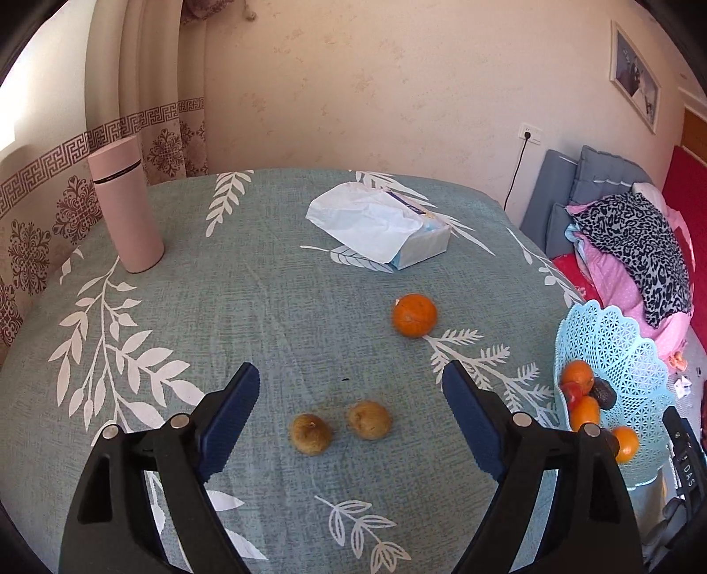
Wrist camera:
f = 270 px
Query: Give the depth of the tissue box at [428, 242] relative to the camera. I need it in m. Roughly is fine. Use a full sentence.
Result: The camera is separated from the tissue box at [428, 242] by 0.31 m.
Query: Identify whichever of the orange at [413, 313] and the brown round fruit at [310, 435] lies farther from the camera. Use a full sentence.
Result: Of the two, the orange at [413, 313] and the brown round fruit at [310, 435], the farther is the orange.
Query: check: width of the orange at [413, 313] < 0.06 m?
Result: yes
